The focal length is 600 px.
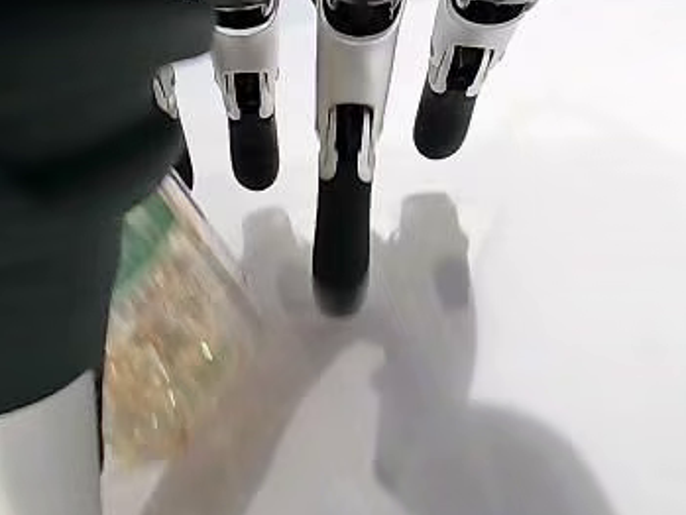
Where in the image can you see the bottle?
[171, 333]

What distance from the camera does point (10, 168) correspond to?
5.2cm

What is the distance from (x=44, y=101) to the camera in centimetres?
5.1

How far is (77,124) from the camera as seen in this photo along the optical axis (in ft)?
0.178

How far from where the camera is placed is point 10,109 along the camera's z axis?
5.0cm

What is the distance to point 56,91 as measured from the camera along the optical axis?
51 millimetres

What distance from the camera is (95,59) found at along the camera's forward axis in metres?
0.052

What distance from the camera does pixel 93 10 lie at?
5.1 cm

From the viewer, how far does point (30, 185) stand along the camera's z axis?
0.053 m
